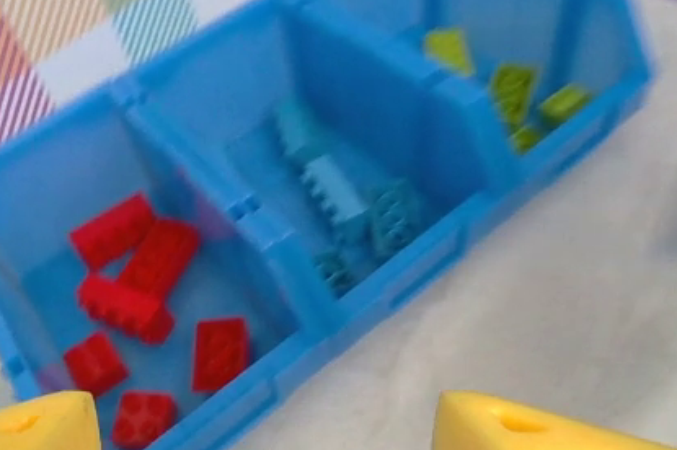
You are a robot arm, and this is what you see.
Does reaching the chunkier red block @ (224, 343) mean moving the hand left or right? Left.
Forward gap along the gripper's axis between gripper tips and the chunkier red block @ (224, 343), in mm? 253 mm.
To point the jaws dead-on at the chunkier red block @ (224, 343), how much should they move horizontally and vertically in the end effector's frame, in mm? 23 mm to the left; 198 mm down.
